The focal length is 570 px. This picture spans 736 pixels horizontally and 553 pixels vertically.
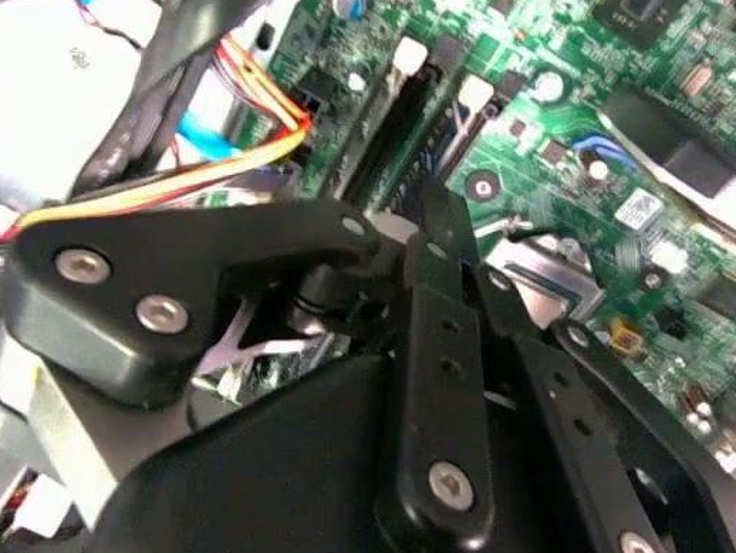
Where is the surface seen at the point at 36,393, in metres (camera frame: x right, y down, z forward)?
(-0.044, 0.016, 0.077)

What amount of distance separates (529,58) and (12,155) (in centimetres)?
19.0

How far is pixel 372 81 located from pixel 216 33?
0.246ft

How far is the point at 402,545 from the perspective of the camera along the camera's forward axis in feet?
0.21

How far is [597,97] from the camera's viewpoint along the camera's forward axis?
0.556ft

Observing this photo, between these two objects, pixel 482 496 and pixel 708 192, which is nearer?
pixel 482 496

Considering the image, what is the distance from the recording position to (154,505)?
0.06m

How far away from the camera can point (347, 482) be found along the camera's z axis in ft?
0.23

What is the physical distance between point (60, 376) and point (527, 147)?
0.494ft

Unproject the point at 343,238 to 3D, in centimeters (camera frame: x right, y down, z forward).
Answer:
(-0.5, -0.8, 11.4)

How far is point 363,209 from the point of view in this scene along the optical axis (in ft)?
0.64

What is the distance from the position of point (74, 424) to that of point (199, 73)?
0.09 meters

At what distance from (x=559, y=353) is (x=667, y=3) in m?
0.12

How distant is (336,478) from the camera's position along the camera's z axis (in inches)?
2.70

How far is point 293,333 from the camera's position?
0.372ft

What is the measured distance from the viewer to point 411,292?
0.331ft

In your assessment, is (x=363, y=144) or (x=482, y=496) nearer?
(x=482, y=496)

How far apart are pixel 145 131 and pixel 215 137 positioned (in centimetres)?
1.9

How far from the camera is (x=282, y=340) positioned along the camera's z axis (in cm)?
11.1

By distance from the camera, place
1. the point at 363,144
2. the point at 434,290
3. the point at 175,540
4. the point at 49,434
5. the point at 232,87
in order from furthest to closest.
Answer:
the point at 363,144
the point at 232,87
the point at 434,290
the point at 49,434
the point at 175,540

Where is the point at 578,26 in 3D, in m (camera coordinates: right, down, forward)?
(0.062, -0.073, 0.158)

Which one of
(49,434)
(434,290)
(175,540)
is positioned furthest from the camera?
(434,290)

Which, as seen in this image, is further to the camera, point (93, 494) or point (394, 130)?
point (394, 130)
